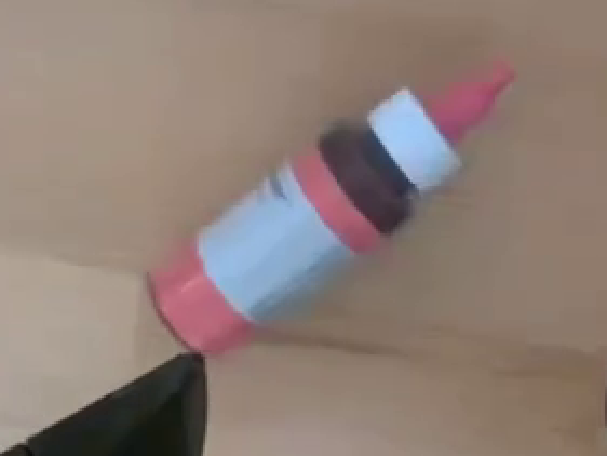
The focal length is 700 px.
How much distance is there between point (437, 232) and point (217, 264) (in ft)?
0.245

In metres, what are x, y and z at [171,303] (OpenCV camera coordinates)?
(-0.038, 0.022, 0.207)

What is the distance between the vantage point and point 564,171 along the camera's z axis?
22.0 centimetres

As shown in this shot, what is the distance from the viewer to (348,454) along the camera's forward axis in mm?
257

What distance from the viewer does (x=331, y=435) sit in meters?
0.255

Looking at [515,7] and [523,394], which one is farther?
[523,394]

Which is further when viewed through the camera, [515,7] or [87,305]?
[87,305]

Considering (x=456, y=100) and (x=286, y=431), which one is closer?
(x=456, y=100)

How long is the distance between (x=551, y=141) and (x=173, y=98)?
120 mm

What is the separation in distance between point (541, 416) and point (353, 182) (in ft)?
0.398

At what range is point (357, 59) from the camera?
8.47 inches

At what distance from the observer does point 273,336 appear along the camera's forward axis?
24.5 cm

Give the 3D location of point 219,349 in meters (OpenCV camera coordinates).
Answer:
(-0.026, 0.038, 0.217)

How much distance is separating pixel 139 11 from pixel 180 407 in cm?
15.7

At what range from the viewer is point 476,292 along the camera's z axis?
0.771 feet

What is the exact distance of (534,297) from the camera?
23.4 centimetres

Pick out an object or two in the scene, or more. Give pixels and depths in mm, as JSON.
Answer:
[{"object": "red bottle", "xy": [309, 210], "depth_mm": 197}]

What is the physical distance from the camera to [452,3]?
0.208 metres
